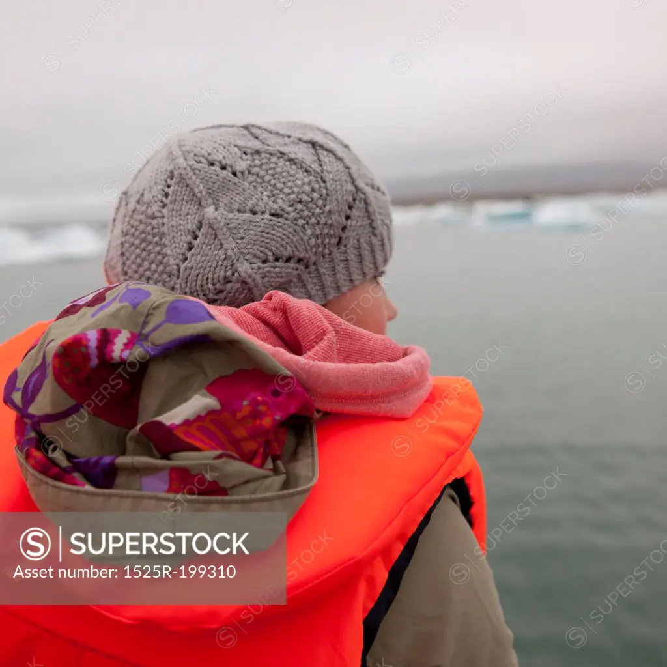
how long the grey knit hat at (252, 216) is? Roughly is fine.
It's 220mm long.

